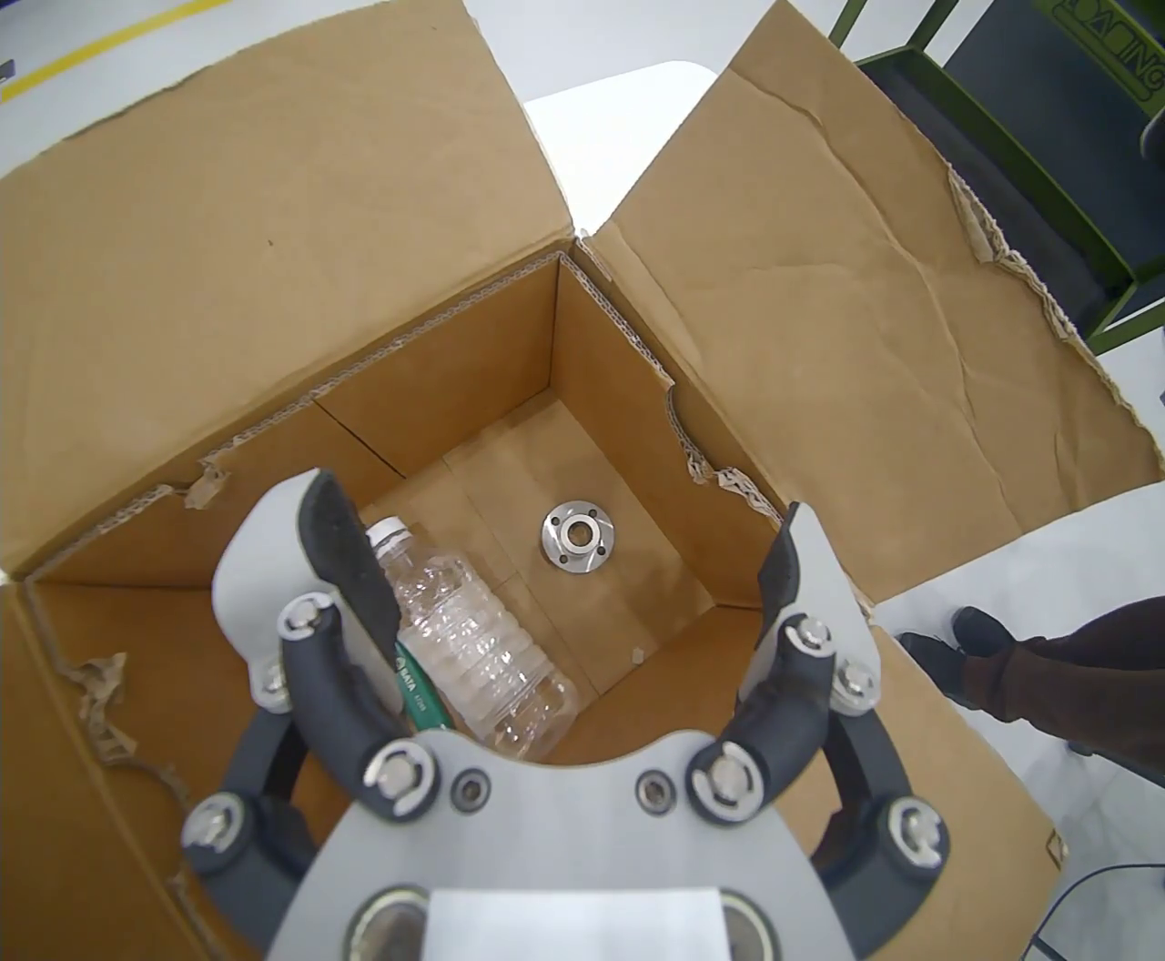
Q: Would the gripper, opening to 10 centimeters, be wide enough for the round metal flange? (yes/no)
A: Yes.
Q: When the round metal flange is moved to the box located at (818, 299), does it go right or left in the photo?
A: Right.
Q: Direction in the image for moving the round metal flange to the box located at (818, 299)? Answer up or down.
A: Up.
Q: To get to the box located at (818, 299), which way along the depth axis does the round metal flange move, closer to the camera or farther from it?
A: Closer.
